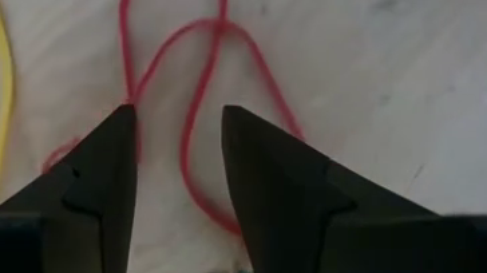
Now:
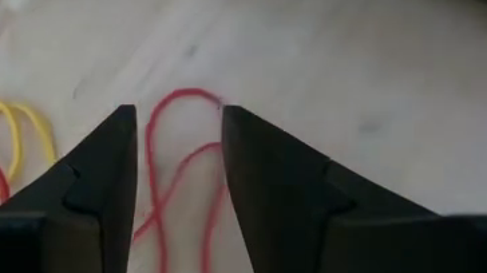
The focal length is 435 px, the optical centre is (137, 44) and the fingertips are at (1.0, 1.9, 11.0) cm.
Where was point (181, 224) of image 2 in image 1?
[159, 111]
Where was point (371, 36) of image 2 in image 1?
out of view
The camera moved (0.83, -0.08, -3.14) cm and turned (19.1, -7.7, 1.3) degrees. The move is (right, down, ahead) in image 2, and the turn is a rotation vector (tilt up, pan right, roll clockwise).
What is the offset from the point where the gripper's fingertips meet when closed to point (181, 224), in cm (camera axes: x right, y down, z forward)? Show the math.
Same point in image 1: (159, 111)
Lens distortion: small
Without the rotation = (159, 111) rotated by (-19.1, 7.7, -1.3) degrees = (229, 276)
Parallax in y = 276 - 224 = 52 px
Pixels from centre = 276 - 44 = 232 px
Depth = (focal length × move down - pixels from centre × move ahead) / parallax = (435 × (-0.08) - 232 × (-3.14)) / 52 = (-34.8 - (-728.48)) / 52 = 693.68 / 52 = 13.3 cm
Right of the camera = (x - centre x) × depth / focal length = (181 - 137) × 13.3 / 435 = 1.3 cm
Down from the camera = (y - centre y) × depth / focal length = (224 - 44) × 13.3 / 435 = 5.5 cm
Offset = (right, down, depth) - fingertips = (1.3, 5.5, 13.3) - (1.0, 1.9, 11.0) = (0.3, 3.6, 2.3) cm
Would the fingertips close on that exact spot? no
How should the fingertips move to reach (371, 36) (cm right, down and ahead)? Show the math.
Same point in image 1: out of view, so can't triangulate
Depth ≈ 14.2 cm
Right of the camera = (x - centre x) × depth / focal length = (371 - 137) × 14.2 / 435 = 7.6 cm
Down from the camera = (y - centre y) × depth / focal length = (36 - 44) × 14.2 / 435 = -0.3 cm
Offset = (right, down, depth) - fingertips = (7.6, -0.3, 14.2) - (1.0, 1.9, 11.0) = (6.6, -2.2, 3.2) cm
Would the fingertips close on that exact spot? no
